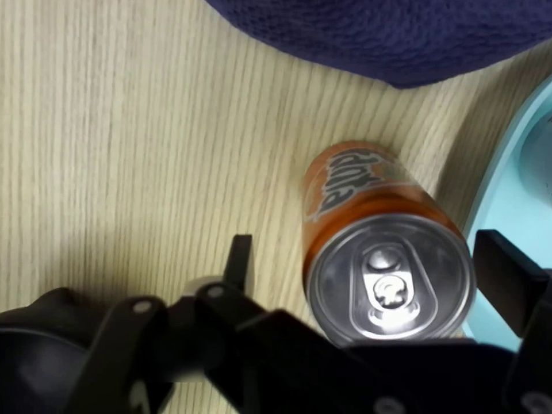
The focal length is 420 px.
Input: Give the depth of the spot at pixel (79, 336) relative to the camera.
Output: about 8.2 inches
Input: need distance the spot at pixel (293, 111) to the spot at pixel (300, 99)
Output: about 0.3 inches
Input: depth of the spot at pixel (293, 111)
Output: about 9.0 inches
